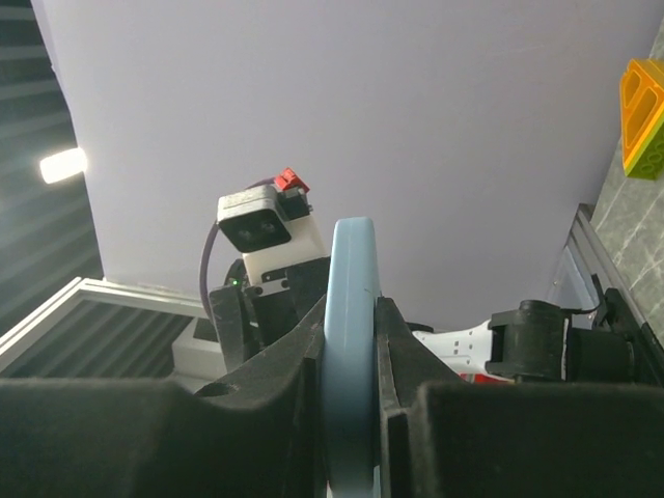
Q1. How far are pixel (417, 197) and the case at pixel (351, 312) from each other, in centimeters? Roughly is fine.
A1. 63 centimeters

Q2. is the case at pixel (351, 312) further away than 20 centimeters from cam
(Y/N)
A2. N

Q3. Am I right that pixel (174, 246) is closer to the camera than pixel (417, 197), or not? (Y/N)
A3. N

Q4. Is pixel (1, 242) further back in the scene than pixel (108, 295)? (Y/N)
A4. Y

